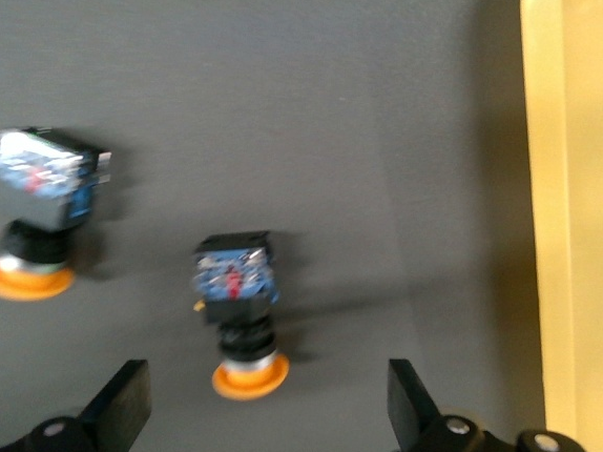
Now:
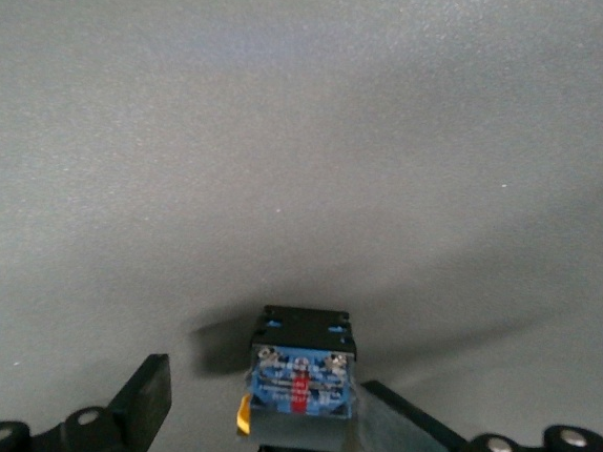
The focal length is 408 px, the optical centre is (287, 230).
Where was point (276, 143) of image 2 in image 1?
out of view
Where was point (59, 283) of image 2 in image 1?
out of view
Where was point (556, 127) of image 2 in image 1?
[244, 24]
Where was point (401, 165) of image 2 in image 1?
[134, 30]
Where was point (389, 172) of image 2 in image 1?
[125, 34]
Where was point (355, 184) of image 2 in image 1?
[100, 38]
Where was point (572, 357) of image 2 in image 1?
[250, 210]
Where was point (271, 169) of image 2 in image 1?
[38, 12]
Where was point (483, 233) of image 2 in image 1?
[191, 97]
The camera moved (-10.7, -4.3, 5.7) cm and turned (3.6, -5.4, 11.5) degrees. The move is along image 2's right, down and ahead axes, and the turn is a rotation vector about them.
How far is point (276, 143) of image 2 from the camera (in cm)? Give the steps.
In image 1: out of view, so can't triangulate
Depth ≈ 14.0 cm
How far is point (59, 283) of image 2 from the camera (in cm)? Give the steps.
In image 1: out of view, so can't triangulate
Depth ≈ 16.1 cm
